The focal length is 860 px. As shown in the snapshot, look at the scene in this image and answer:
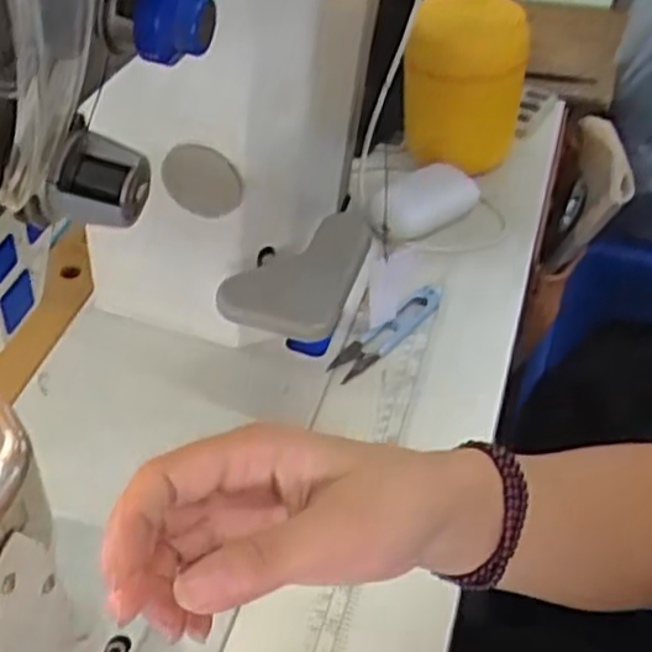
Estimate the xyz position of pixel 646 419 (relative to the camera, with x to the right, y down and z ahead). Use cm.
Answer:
(23.6, 6.9, 63.6)

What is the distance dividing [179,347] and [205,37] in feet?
1.218

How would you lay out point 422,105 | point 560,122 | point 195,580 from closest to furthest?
point 195,580, point 422,105, point 560,122

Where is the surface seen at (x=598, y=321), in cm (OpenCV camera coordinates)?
(28.6, -0.4, 90.6)

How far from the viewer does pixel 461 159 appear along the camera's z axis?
717mm

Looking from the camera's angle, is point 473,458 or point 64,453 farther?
point 64,453

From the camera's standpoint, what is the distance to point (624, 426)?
2.076 feet

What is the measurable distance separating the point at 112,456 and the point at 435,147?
1.154 feet

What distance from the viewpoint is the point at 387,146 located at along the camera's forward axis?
2.462 feet

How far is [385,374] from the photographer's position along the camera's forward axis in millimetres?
573

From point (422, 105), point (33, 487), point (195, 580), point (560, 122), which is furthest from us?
point (560, 122)

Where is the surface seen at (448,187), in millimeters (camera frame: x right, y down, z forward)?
(98, -110, 690)

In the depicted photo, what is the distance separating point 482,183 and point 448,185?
3.1cm

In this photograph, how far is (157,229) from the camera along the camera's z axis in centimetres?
53.0

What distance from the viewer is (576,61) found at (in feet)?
2.677

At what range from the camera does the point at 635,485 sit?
413 mm

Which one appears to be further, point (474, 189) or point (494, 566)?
point (474, 189)

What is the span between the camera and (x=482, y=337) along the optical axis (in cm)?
61.5

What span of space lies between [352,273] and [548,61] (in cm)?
39.8

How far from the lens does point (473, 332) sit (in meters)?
0.616

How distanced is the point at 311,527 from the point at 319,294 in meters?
0.247

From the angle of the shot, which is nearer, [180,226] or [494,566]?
[494,566]

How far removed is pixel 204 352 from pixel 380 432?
0.418ft
